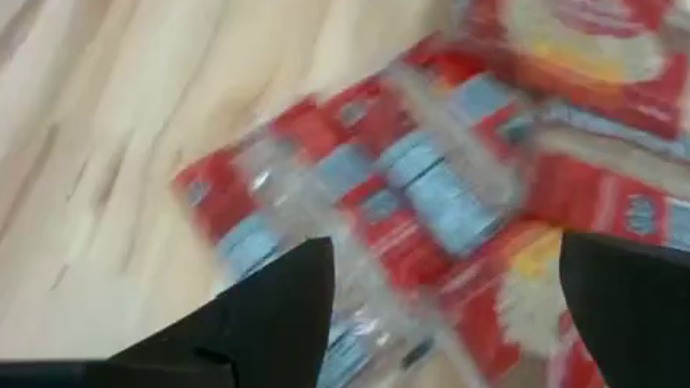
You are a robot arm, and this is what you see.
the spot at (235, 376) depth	0.067 m
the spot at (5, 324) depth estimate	0.323 m
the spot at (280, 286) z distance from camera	0.083 m
